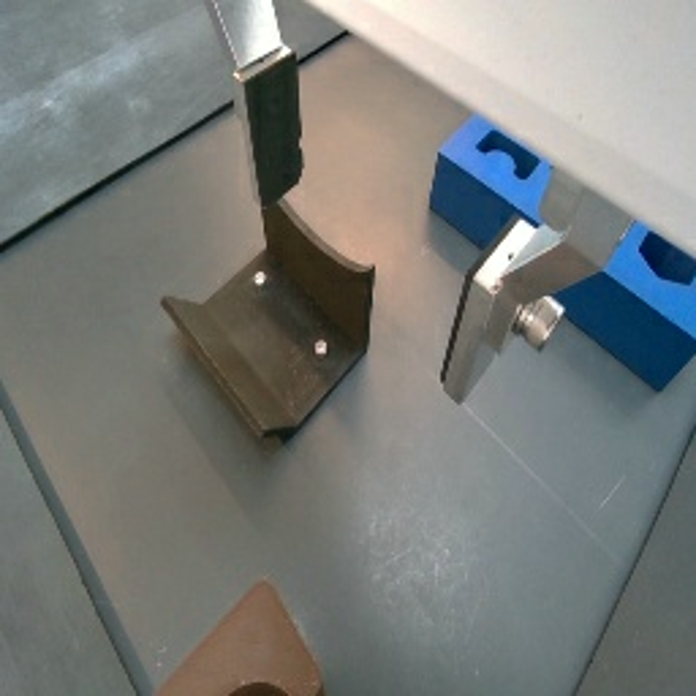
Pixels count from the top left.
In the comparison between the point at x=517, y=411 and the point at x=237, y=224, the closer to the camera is the point at x=517, y=411.
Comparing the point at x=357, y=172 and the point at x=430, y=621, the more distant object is the point at x=357, y=172.
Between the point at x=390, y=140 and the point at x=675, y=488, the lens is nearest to the point at x=675, y=488.
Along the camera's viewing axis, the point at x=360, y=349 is 33.6 centimetres out.
